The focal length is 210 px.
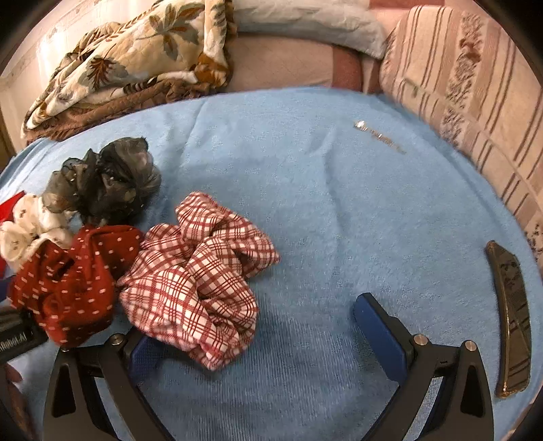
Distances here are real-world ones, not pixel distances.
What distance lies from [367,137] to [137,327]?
0.300 meters

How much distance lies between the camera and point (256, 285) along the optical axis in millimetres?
112

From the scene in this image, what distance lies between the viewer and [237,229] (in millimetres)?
99

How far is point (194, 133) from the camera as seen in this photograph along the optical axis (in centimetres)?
23.4

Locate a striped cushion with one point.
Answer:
(475,84)

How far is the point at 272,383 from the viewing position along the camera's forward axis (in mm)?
78

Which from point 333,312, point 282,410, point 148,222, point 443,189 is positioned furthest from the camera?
point 443,189

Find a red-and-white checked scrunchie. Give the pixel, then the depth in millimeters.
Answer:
(200,278), 81 millimeters

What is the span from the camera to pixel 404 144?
235 millimetres

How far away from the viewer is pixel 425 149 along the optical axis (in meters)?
0.236

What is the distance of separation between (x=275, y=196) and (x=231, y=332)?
108 mm

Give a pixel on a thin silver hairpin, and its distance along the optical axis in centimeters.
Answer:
[380, 136], 24.3 centimeters

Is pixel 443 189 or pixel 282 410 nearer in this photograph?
pixel 282 410

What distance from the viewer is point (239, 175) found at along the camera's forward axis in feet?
0.568

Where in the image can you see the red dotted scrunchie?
[74,278]

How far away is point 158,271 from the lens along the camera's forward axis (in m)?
0.079

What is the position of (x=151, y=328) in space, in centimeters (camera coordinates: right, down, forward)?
(-4.6, 3.7, 6.7)

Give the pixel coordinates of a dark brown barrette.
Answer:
(512, 318)

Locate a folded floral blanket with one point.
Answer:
(129, 67)

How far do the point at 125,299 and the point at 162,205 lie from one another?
9.9 cm

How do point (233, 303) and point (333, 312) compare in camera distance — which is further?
point (333, 312)

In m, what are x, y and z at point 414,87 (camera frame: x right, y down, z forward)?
(0.316, -0.314, 0.277)

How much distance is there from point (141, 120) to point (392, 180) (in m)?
0.409
